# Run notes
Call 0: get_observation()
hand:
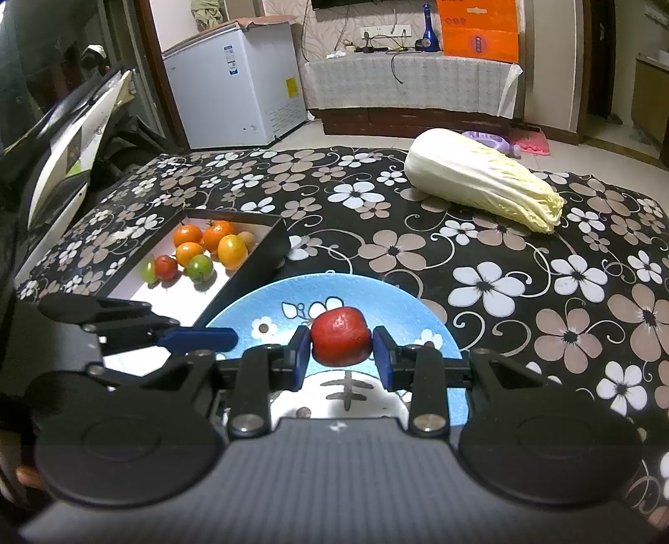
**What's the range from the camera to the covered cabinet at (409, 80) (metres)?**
~1.457 m

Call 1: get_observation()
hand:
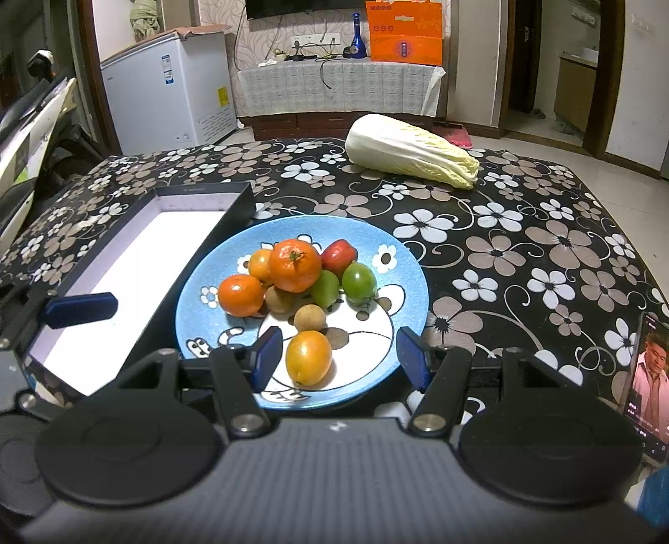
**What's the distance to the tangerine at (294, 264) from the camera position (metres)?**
~0.230 m

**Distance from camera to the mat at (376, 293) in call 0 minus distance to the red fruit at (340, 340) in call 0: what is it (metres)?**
~0.110 m

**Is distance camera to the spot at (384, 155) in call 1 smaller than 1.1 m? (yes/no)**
Yes

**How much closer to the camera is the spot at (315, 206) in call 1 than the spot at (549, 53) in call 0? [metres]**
0.836 m

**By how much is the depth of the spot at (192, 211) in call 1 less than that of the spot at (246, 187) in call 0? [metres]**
0.084 m

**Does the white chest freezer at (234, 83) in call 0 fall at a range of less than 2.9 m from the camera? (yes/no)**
Yes

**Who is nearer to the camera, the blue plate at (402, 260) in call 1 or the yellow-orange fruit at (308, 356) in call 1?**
The yellow-orange fruit

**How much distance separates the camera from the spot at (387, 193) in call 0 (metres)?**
~0.413 m

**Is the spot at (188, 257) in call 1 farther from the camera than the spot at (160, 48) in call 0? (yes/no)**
No

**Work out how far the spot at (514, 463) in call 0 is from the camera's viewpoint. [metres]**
~0.040 m

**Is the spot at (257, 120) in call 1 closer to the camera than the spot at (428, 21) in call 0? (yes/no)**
No

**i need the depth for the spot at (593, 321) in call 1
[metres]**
~0.230 m

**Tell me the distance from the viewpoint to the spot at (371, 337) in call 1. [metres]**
~0.238 m

